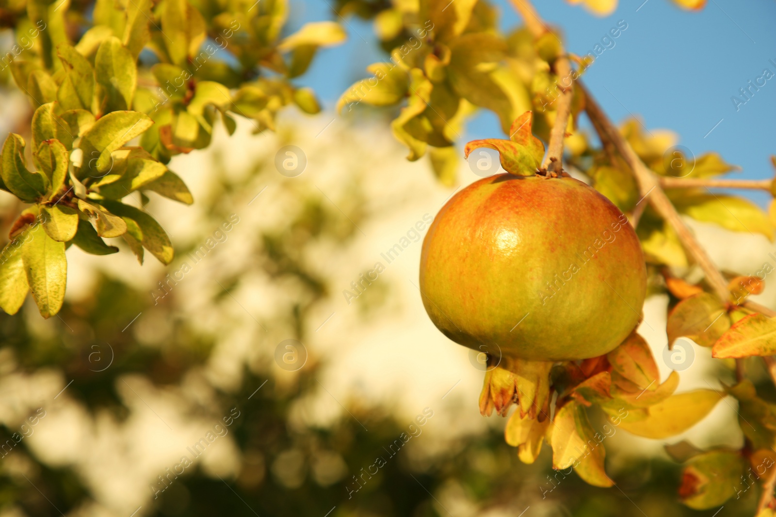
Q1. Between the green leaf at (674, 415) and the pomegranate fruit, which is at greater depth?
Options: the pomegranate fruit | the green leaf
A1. the green leaf

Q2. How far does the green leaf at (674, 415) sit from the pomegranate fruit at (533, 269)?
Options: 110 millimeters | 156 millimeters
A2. 110 millimeters

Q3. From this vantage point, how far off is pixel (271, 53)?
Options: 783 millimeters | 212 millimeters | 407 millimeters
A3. 407 millimeters

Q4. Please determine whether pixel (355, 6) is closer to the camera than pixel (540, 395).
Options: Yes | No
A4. No

